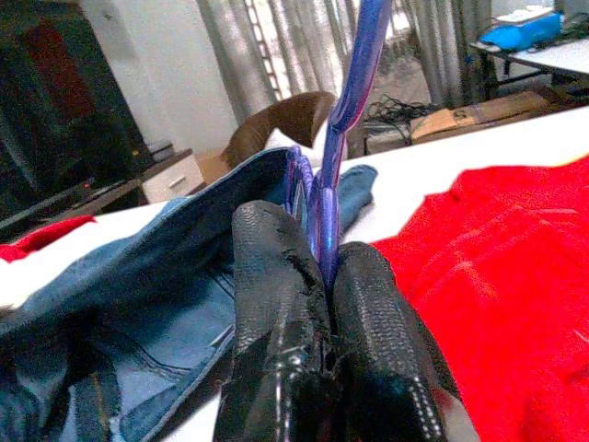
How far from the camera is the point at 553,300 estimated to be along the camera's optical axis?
0.589ft

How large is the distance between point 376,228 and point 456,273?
22.3 cm

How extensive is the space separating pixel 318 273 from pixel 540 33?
5.264ft

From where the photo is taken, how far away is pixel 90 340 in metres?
0.315

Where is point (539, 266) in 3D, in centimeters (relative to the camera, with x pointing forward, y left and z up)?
(19.4, -13.0, -2.7)

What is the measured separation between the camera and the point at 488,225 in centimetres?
22.5

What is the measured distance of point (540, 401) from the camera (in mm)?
147

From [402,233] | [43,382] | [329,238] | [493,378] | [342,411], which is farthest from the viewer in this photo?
[402,233]

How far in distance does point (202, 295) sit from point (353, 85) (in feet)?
0.961

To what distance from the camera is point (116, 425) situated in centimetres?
26.2

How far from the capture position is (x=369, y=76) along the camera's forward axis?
6.9 cm

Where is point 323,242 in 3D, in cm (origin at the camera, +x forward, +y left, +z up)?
(8.6, -0.7, -0.6)

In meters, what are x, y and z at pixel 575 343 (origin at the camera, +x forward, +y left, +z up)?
(0.160, -0.122, -0.055)

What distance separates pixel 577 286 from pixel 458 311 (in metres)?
0.056

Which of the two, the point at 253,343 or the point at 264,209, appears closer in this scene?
the point at 253,343

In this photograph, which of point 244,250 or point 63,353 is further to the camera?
point 63,353

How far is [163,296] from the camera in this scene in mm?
328

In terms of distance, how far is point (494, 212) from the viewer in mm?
231

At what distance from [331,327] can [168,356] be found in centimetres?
26.7

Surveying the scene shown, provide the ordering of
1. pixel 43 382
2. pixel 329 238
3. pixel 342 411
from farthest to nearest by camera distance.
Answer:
1. pixel 43 382
2. pixel 329 238
3. pixel 342 411

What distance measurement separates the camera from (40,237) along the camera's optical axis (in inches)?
26.98

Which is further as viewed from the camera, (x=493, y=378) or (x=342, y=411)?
(x=493, y=378)

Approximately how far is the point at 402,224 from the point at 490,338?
0.830 feet
